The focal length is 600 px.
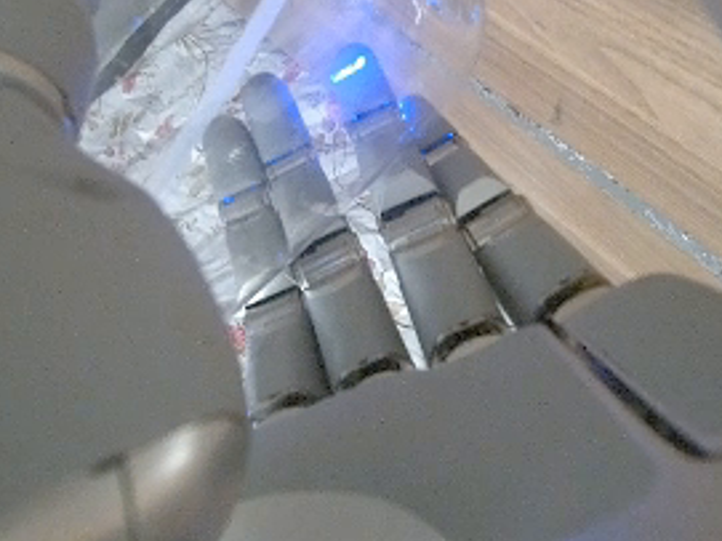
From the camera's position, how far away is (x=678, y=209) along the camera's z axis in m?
0.29

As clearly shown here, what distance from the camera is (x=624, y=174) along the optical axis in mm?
312

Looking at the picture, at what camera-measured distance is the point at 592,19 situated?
241 millimetres

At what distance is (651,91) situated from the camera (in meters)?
0.25

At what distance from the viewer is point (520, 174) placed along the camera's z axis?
42.6cm

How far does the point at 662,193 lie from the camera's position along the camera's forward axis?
297mm
